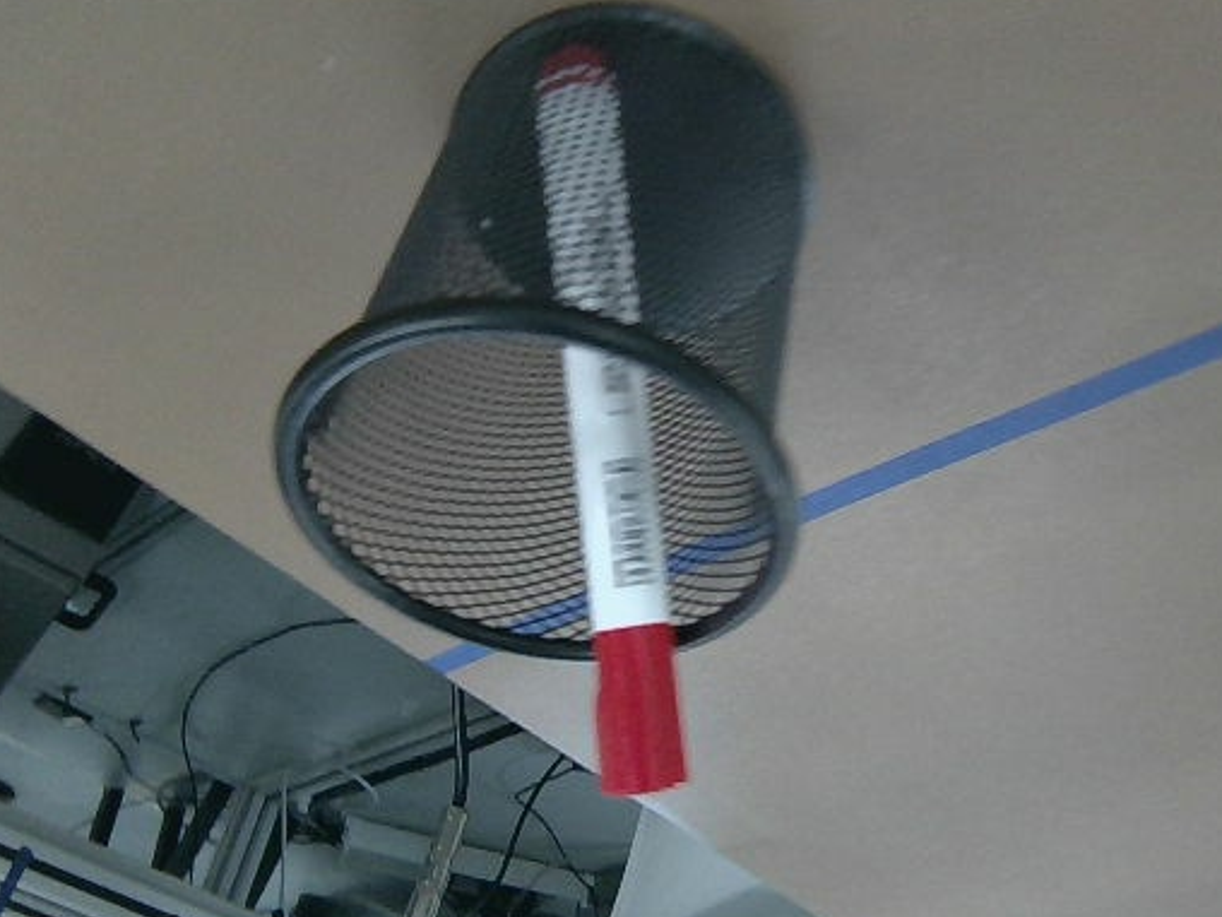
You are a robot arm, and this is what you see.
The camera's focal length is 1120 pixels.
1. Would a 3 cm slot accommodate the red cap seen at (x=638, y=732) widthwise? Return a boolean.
True
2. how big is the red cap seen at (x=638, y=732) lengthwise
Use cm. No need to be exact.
3 cm
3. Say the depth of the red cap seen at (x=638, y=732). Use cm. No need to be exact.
21 cm
